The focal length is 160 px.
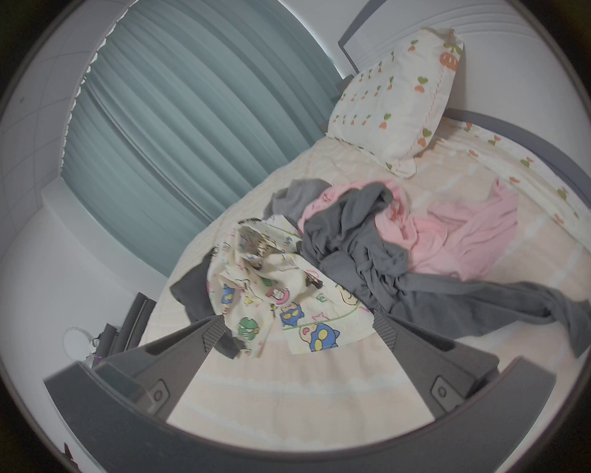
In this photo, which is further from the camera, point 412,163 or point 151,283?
point 151,283

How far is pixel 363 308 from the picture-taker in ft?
0.563

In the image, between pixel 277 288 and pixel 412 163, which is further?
pixel 412 163

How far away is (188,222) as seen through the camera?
5.124 ft

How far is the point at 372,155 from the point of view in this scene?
0.399m

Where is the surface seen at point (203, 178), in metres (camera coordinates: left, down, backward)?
(0.836, -0.532, -1.280)

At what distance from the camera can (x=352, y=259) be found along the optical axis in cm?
18.9

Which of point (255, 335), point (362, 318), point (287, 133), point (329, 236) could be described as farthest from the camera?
point (287, 133)

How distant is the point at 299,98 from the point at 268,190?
33.79 inches

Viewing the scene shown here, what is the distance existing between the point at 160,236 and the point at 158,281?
0.961 metres

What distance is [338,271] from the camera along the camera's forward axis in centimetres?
19.4

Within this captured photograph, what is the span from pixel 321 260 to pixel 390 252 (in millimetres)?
94

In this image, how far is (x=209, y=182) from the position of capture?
4.296ft

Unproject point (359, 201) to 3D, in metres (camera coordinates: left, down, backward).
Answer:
(-0.085, -0.046, -0.197)

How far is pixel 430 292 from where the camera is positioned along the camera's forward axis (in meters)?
0.132

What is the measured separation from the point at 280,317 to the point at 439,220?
0.285 meters

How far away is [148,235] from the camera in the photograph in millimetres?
1631

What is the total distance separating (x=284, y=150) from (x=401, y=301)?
1.313m

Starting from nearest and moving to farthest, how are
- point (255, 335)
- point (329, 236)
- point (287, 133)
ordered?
point (329, 236) → point (255, 335) → point (287, 133)

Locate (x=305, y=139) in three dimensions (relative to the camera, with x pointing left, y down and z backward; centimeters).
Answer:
(-8.9, -79.2, -117.0)

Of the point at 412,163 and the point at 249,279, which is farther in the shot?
the point at 412,163

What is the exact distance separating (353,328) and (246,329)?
0.189 meters

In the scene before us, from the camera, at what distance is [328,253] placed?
0.224 m
